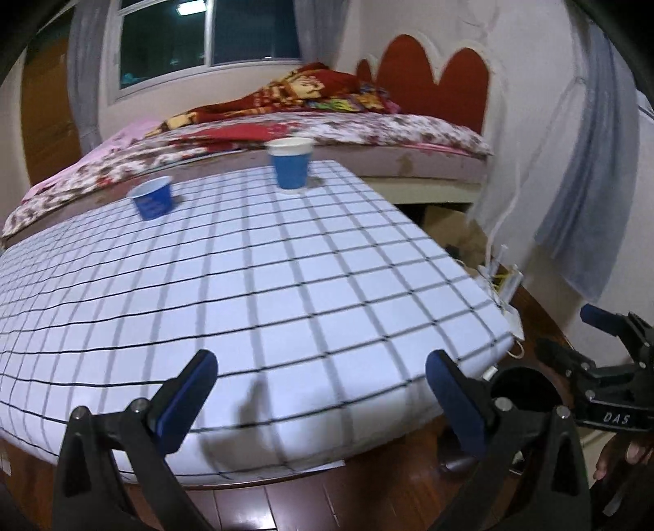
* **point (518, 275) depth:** 27 inches
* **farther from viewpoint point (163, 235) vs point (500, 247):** point (500, 247)
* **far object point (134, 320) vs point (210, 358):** point (134, 320)
